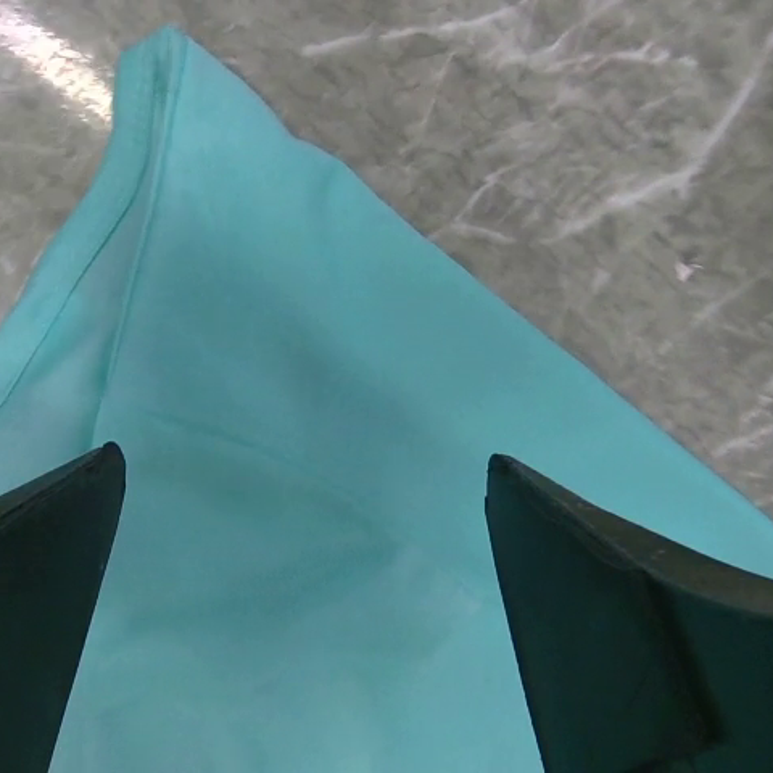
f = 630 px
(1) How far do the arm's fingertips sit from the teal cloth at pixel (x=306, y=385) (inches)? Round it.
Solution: ~4 inches
